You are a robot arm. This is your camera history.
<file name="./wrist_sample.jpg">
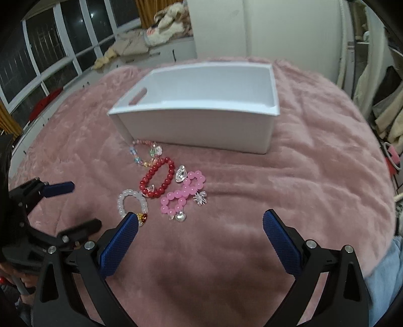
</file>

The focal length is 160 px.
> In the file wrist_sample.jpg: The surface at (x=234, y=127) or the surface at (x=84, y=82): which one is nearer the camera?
surface at (x=234, y=127)
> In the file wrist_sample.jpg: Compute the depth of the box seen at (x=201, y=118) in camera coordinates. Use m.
0.213
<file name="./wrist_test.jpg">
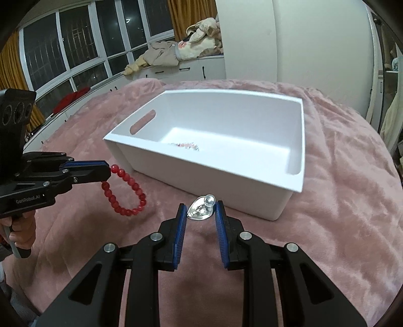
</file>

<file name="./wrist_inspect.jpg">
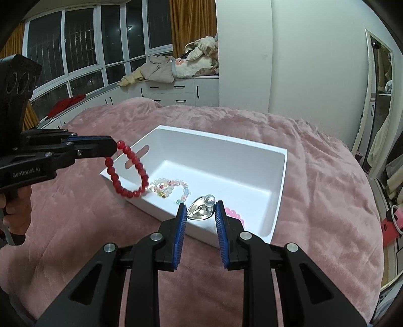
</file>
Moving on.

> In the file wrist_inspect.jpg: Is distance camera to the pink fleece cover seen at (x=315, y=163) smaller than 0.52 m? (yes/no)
Yes.
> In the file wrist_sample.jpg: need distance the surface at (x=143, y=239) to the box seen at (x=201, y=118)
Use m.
0.193
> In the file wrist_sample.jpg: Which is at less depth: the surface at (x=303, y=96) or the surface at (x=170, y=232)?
surface at (x=170, y=232)
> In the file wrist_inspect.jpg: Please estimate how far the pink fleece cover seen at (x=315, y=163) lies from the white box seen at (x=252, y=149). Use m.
0.216
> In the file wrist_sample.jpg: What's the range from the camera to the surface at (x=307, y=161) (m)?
0.208
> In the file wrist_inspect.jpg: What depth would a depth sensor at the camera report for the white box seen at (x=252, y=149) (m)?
0.263
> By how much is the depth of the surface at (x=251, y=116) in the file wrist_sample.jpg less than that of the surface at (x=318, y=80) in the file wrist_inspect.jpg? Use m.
0.545
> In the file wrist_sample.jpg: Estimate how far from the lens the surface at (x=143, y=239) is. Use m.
0.193
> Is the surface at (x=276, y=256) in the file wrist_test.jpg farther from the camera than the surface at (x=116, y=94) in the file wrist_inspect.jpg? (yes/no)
No.
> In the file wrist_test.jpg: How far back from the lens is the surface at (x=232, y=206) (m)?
0.194
